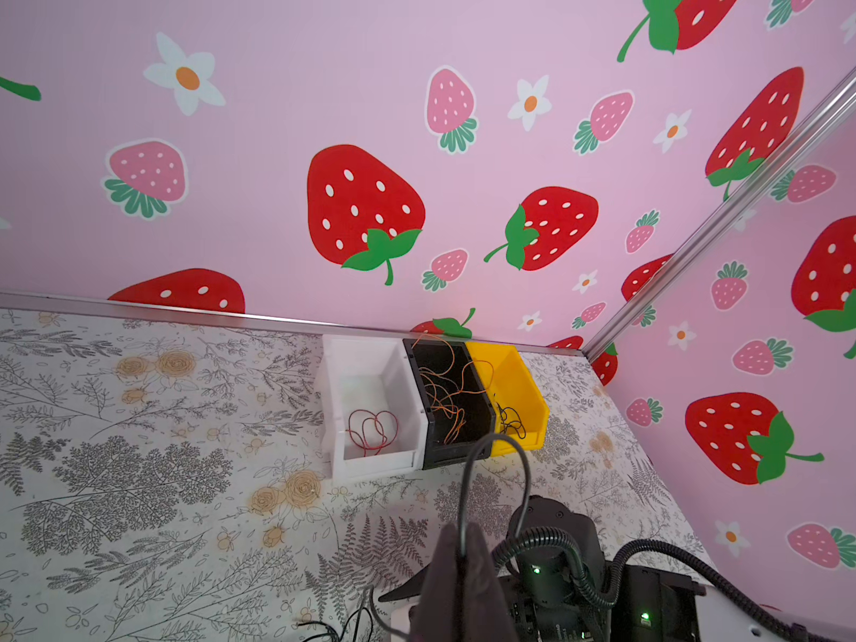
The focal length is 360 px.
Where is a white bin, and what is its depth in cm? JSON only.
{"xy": [365, 375], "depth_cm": 58.4}
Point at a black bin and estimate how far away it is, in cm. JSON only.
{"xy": [432, 355], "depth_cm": 60.4}
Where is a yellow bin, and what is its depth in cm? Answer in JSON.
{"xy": [511, 386], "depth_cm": 69.4}
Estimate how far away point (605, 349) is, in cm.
100.7
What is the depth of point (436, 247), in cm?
60.6
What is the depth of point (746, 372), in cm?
73.0
